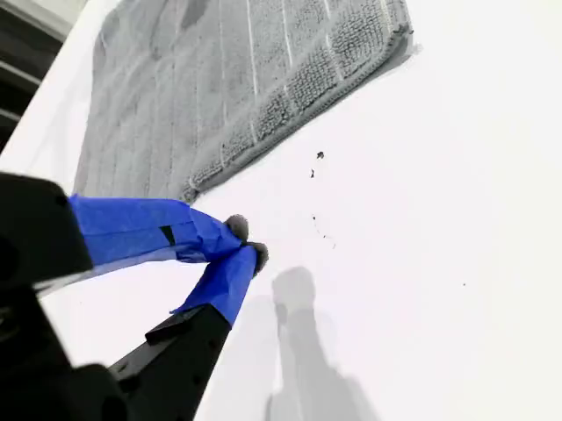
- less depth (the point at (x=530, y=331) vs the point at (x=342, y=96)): The point at (x=530, y=331)
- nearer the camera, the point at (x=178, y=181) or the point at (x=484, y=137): The point at (x=484, y=137)
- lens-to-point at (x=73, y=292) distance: 309mm
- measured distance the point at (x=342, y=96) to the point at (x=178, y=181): 120mm
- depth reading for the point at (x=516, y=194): 121mm
